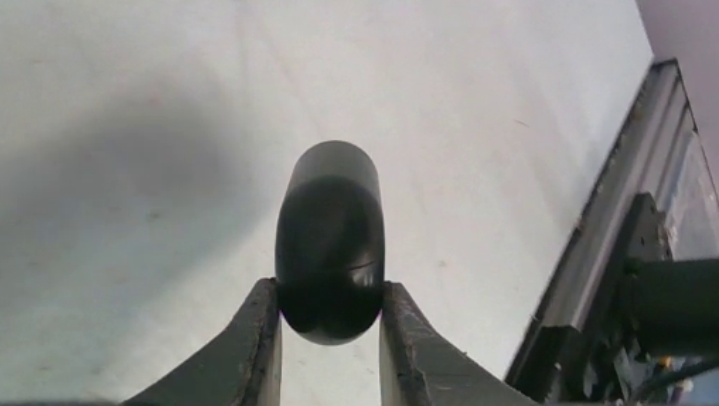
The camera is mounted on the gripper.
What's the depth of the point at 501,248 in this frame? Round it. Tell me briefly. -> 31 cm, roughly.
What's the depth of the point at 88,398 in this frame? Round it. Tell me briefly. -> 15 cm, roughly.
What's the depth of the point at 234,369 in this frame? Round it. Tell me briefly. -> 9 cm, roughly.
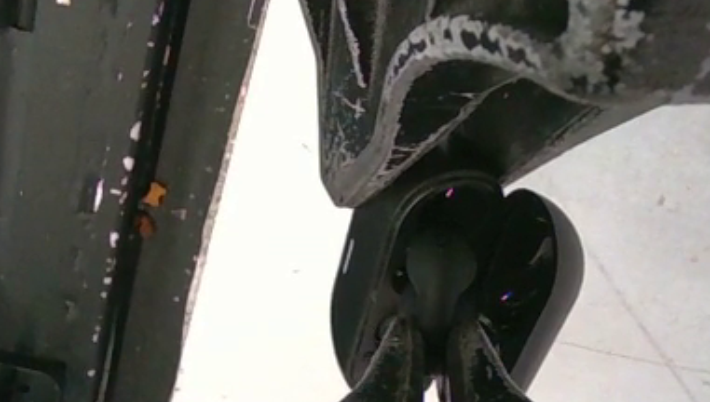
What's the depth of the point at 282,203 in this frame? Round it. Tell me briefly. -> 32 cm, roughly.
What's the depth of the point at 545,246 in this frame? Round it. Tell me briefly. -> 15 cm, roughly.
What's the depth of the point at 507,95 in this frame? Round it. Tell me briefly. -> 14 cm, roughly.
